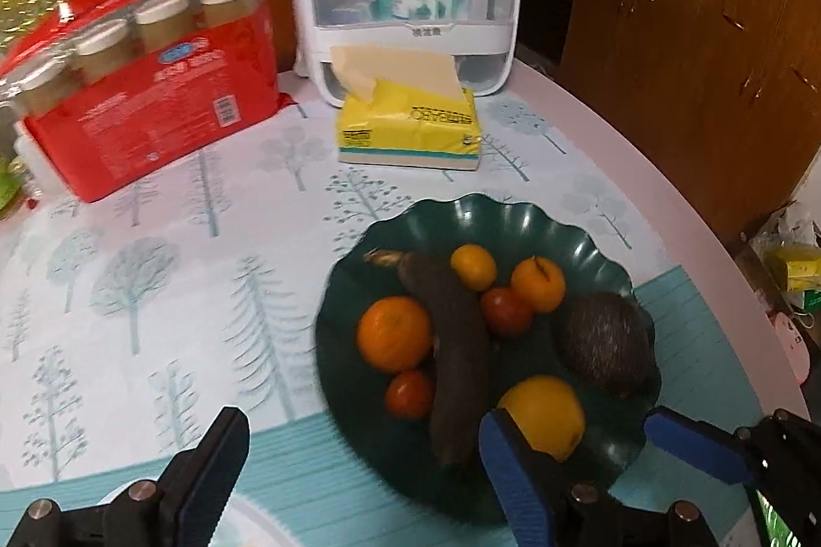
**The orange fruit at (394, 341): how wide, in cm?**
4.6 centimetres

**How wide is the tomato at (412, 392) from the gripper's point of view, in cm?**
2.8 centimetres

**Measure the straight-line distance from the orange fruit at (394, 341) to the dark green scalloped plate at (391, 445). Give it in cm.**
5.9 centimetres

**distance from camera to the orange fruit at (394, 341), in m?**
0.218 metres

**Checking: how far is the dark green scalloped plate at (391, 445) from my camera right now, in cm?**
20.6 centimetres

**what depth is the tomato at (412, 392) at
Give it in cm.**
21.3 centimetres

